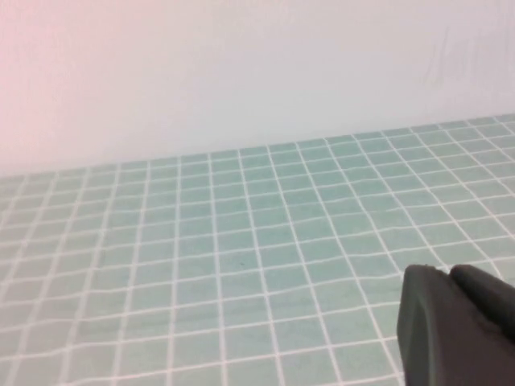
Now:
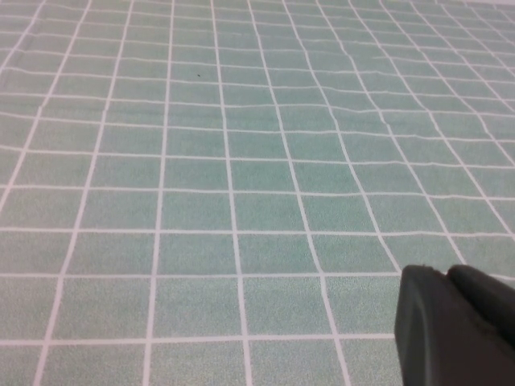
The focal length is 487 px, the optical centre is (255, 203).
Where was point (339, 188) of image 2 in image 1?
[378, 371]
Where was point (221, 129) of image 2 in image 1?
[269, 321]
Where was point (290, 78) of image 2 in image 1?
[319, 249]
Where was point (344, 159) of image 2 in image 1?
[378, 335]
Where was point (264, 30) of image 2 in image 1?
[290, 199]
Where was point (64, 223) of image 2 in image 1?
out of view
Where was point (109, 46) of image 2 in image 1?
[166, 247]
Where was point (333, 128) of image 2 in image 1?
[364, 301]
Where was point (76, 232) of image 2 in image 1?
out of view
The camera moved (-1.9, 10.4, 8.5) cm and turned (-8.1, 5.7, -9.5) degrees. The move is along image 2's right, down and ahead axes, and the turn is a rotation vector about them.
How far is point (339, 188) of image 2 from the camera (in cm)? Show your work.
Match in image 1: (378, 371)
Lens distortion: small
Corrected for the turn = (378, 371) rotated by (8.1, -5.7, 9.5) degrees = (302, 308)
Parallax in y = 308 − 188 = 120 px
Pixels from centre = 308 − 203 = 105 px
Depth = (focal length × move down − pixels from centre × move ahead) / parallax = (487 × 10.4 − 105 × 8.5) / 120 = (5064.8 − 892.5) / 120 = 4172.3 / 120 = 34.8 cm
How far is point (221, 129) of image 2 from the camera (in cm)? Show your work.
Match in image 1: (269, 321)
Lens distortion: small
Corrected for the turn = (269, 321) rotated by (8.1, -5.7, 9.5) degrees = (207, 247)
Parallax in y = 247 − 129 = 118 px
Pixels from centre = 247 − 203 = 44 px
Depth = (focal length × move down − pixels from centre × move ahead) / parallax = (487 × 10.4 − 44 × 8.5) / 118 = (5064.8 − 374) / 118 = 4690.8 / 118 = 39.8 cm
